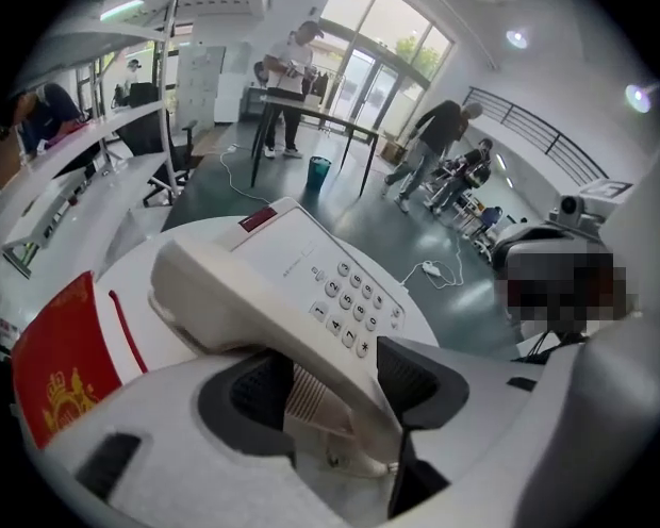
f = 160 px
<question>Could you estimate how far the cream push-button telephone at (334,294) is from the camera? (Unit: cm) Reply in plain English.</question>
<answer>Seen from the camera, the cream push-button telephone at (334,294) lies at a depth of 15cm.</answer>
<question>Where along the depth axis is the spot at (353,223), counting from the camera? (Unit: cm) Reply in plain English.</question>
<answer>The spot at (353,223) is at a depth of 154cm.</answer>
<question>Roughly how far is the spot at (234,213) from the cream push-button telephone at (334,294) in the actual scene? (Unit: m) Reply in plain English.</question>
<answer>The spot at (234,213) and the cream push-button telephone at (334,294) are 1.28m apart.</answer>
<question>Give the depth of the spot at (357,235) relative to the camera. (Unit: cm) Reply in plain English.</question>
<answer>The spot at (357,235) has a depth from the camera of 144cm.</answer>
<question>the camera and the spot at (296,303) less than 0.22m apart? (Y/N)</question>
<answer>Y</answer>
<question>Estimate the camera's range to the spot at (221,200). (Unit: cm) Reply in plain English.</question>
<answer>In this image, the depth of the spot at (221,200) is roughly 113cm.</answer>
